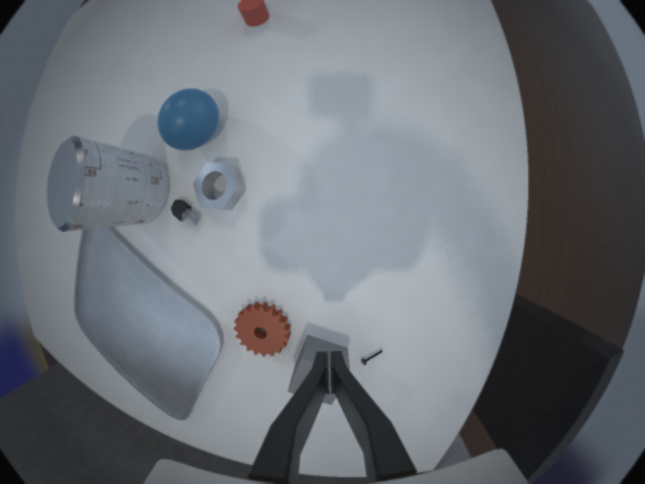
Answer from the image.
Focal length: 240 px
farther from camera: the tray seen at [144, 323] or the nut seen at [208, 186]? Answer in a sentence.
Comparing the nut seen at [208, 186] and the tray seen at [144, 323], the more distant object is the tray.

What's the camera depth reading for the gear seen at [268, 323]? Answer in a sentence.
The range from the camera to the gear seen at [268, 323] is 7.8 inches.

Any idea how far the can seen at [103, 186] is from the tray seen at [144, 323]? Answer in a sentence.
In the real scene, the can seen at [103, 186] and the tray seen at [144, 323] are separated by 7.1 inches, point to point.

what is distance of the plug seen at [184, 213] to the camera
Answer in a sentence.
The plug seen at [184, 213] is at a depth of 7.6 inches.

